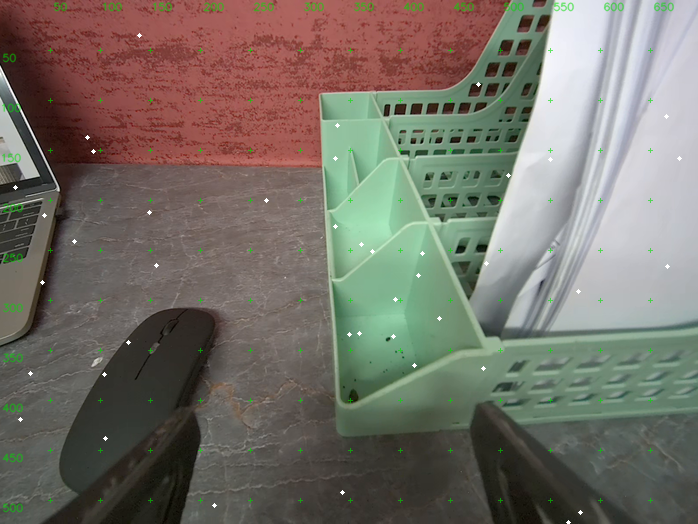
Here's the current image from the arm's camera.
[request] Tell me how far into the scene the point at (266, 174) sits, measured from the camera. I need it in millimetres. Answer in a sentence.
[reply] From where the picture was taken, the point at (266, 174) is about 400 mm away.
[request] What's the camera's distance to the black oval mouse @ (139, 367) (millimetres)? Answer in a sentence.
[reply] The range from the camera to the black oval mouse @ (139, 367) is 191 mm.
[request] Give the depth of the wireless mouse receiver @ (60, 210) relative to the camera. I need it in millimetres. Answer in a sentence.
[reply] The estimated depth of the wireless mouse receiver @ (60, 210) from the camera is 323 mm.
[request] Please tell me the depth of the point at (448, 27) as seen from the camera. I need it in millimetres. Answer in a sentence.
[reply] In camera coordinates, the point at (448, 27) has a depth of 340 mm.
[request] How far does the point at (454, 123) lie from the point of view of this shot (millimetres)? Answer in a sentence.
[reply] By my estimate, the point at (454, 123) is 318 mm from the camera.
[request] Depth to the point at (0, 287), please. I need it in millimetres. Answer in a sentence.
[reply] The range from the camera to the point at (0, 287) is 240 mm.
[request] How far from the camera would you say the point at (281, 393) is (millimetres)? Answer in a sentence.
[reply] The camera sees the point at (281, 393) at a depth of 196 mm.
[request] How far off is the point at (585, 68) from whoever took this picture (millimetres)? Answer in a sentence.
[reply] By my estimate, the point at (585, 68) is 111 mm from the camera.
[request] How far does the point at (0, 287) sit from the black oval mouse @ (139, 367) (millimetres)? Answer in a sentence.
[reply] The vector from the black oval mouse @ (139, 367) to the point at (0, 287) has a length of 179 mm.
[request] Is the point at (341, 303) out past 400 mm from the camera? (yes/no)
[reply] No.
